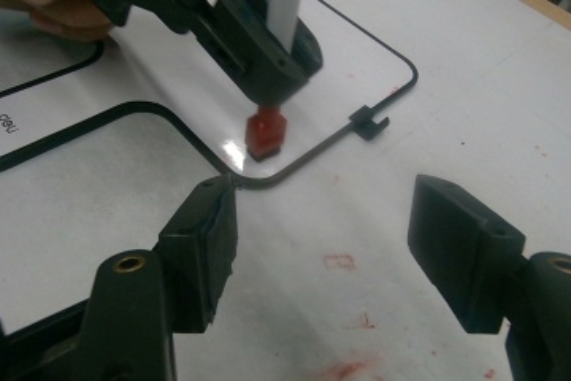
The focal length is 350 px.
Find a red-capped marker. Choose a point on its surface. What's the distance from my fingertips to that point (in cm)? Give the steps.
Where the fingertips would meet: pixel (323, 210), depth: about 11.2 cm
Red-capped marker: pixel (267, 123), depth: about 15.3 cm
Ahead = object depth - fingertip depth = 15.3 - 11.2 = 4.1 cm
Right of the fingertips: about -2.2 cm
Down from the fingertips: about -3.6 cm
Total distance = sqrt(ahead^2 + right^2 + down^2) = sqrt(4.1^2 + (-2.2)^2 + (-3.6)^2) = 5.9 cm
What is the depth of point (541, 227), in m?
0.188
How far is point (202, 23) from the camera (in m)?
0.115
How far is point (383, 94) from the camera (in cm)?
21.9
